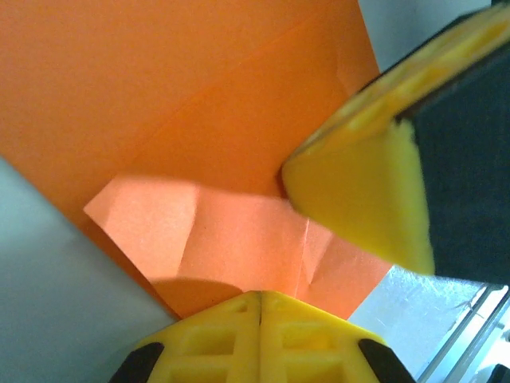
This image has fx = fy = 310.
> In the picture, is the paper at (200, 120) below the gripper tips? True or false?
False.
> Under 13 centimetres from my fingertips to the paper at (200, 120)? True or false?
True.
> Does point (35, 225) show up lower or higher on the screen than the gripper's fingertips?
Higher.
